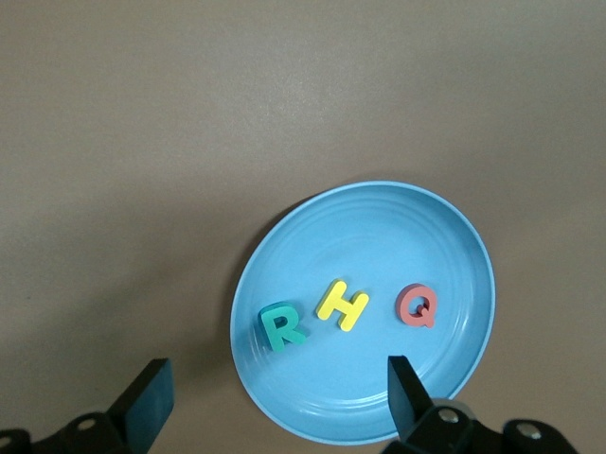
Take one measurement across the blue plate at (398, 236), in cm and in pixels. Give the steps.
Physical size: about 19.6 cm
Edges: (245, 390), (476, 233)
Size in the image = sqrt((476 - 245)^2 + (390 - 233)^2) = 279 px
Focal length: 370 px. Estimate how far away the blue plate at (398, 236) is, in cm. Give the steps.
Depth = focal length * physical size / size in the image = 370 * 19.6 / 279 = 26.0 cm
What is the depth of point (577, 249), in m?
0.315
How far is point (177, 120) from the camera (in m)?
0.232
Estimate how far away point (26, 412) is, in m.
0.243
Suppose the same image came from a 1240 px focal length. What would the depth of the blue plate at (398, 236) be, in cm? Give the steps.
Depth = focal length * physical size / size in the image = 1240 * 19.6 / 279 = 87.1 cm
